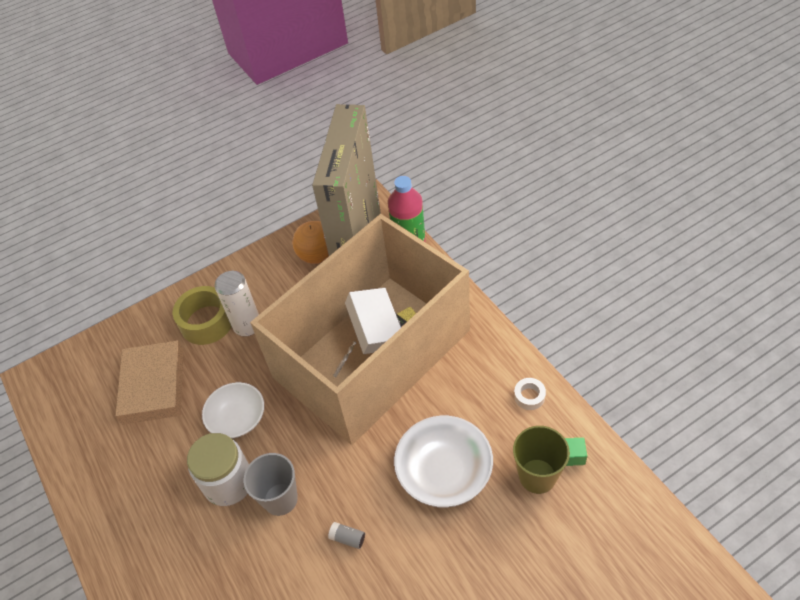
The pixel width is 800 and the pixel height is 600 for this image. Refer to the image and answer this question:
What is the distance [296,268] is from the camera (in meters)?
1.529

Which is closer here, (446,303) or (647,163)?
(446,303)

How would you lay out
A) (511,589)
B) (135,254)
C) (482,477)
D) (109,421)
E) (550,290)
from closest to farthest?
1. (511,589)
2. (482,477)
3. (109,421)
4. (550,290)
5. (135,254)

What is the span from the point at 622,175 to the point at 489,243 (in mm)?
580

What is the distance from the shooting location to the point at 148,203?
2.977m

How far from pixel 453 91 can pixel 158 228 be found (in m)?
1.298

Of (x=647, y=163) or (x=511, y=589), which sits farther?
(x=647, y=163)

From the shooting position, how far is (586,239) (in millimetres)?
2695

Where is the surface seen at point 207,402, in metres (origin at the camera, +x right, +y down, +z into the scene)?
(-0.326, 0.173, 1.330)

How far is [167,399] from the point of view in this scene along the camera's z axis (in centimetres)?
133.6

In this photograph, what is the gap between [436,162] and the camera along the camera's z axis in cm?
298.1

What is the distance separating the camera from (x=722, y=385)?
232.0 cm

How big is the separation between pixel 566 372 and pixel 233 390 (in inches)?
51.44

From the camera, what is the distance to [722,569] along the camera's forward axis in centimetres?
112.7

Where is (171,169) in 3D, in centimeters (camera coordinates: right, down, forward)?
(-89.5, -51.1, 308.0)

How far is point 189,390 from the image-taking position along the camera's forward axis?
138.2 cm

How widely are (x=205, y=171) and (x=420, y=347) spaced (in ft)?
6.628
